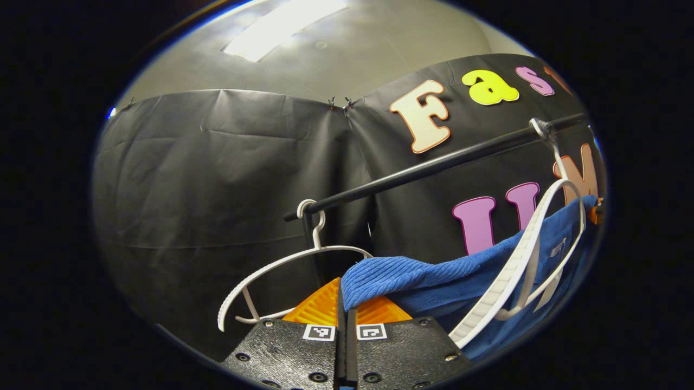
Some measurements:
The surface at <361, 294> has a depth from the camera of 4 in.
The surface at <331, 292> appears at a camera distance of 4 in.
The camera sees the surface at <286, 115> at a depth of 20 in.
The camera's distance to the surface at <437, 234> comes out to 19 in.
